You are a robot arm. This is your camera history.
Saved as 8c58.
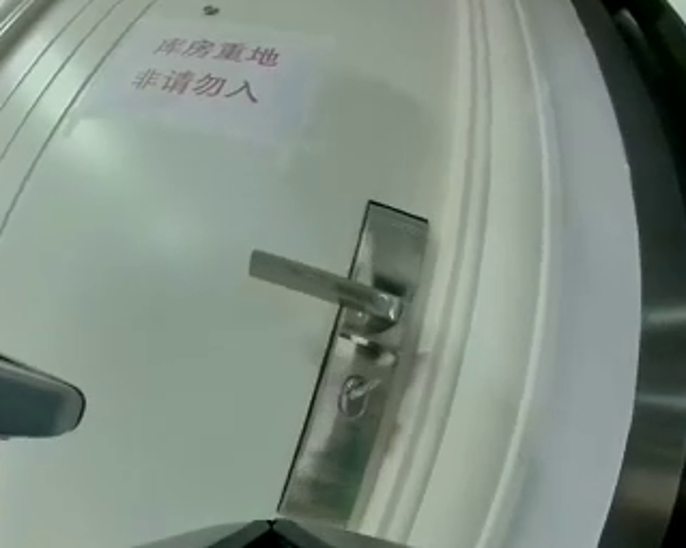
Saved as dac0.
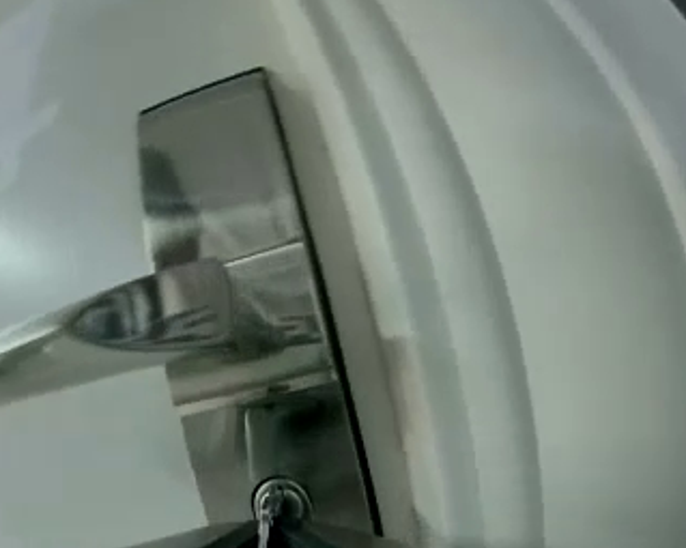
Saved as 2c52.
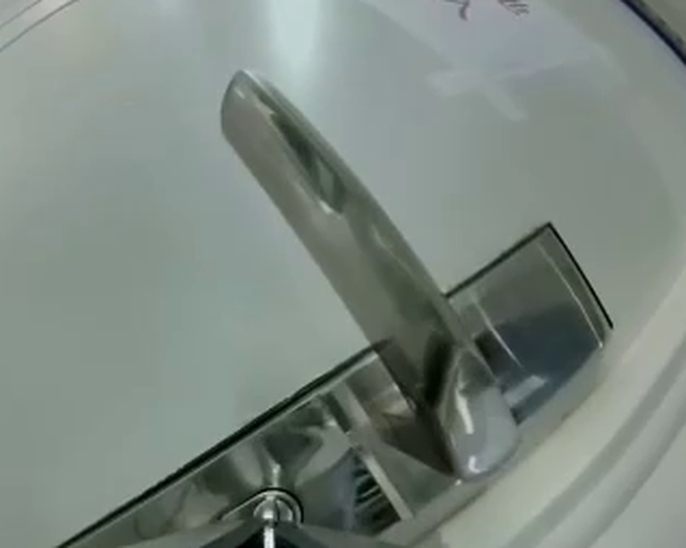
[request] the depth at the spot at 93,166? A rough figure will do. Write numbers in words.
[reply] Sixteen centimetres
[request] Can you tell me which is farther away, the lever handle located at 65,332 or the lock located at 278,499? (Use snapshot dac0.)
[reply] The lock
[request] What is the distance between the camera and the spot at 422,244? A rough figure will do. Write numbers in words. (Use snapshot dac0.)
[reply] Ten centimetres
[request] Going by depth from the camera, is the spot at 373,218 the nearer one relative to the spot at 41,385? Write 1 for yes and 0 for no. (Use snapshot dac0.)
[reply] 0
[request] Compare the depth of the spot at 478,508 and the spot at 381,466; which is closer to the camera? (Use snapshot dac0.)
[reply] The spot at 478,508
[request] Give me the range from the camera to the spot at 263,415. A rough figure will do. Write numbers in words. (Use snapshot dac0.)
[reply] Eleven centimetres
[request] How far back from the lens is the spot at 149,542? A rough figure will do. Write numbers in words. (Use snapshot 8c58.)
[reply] Twenty centimetres
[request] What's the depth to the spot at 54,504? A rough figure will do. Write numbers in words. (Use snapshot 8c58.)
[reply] Nineteen centimetres
